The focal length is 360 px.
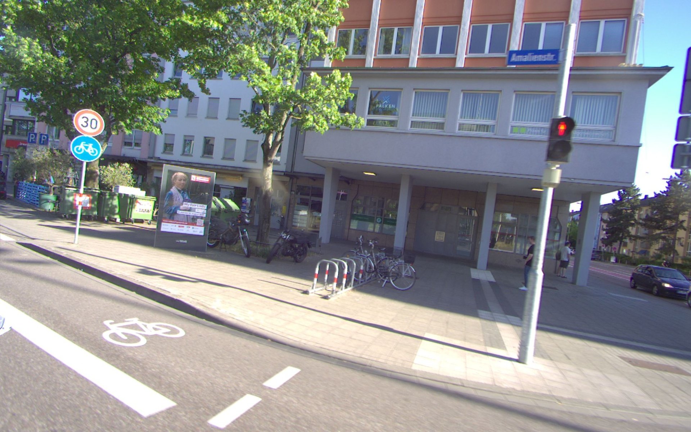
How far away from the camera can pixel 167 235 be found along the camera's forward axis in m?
10.2

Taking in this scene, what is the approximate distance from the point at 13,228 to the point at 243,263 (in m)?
7.50

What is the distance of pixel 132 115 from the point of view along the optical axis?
1740 centimetres

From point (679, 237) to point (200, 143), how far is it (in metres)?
77.1

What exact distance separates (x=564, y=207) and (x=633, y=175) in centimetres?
684

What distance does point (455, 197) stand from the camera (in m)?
21.4

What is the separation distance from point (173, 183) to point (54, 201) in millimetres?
10836

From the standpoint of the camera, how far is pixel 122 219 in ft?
52.9

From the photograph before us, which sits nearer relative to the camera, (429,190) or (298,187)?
(429,190)

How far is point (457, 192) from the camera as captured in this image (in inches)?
840

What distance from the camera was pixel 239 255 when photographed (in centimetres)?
1129

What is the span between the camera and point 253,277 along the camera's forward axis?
25.9 ft

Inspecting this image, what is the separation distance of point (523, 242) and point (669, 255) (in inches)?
2412

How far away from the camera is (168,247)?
1026 cm

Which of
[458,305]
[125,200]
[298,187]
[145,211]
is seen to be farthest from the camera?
[298,187]

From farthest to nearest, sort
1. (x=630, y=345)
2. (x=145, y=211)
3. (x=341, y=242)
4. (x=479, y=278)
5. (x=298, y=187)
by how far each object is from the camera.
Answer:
1. (x=298, y=187)
2. (x=341, y=242)
3. (x=145, y=211)
4. (x=479, y=278)
5. (x=630, y=345)

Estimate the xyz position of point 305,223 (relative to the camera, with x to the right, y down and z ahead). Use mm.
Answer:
(-2896, -130, 24833)

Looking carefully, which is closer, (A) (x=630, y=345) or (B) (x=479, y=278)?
(A) (x=630, y=345)

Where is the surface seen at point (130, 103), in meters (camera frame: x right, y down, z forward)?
(-9.26, -5.02, 15.19)

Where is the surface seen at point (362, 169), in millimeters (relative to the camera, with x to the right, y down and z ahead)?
(808, -2746, 17897)

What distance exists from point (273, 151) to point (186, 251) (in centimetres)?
484

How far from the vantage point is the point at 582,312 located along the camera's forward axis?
372 inches

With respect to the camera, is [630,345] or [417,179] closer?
[630,345]
